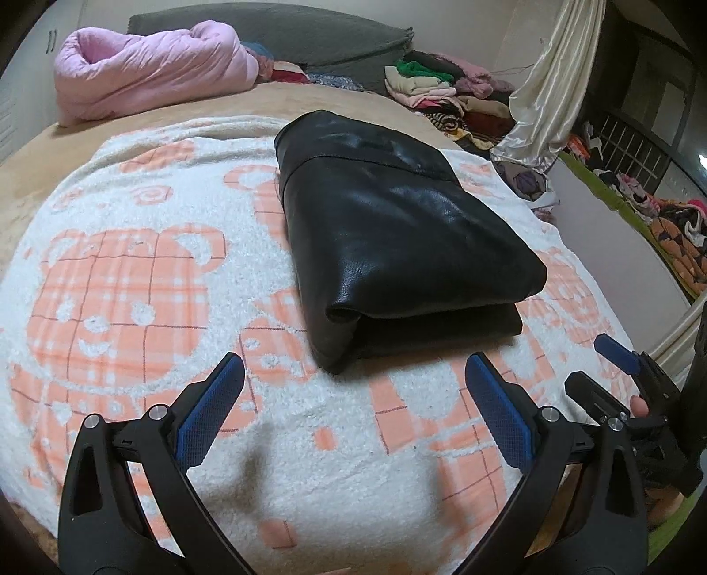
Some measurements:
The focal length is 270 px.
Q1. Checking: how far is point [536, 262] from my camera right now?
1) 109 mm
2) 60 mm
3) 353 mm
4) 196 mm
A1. 4)

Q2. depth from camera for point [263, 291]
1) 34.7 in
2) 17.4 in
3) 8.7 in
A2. 3)

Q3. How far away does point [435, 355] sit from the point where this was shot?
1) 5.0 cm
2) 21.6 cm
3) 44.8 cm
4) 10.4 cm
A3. 2)

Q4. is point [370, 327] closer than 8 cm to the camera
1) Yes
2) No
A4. 2)

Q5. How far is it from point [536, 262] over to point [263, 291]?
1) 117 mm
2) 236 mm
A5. 2)

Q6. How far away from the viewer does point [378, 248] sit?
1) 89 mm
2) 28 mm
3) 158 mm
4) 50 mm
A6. 3)

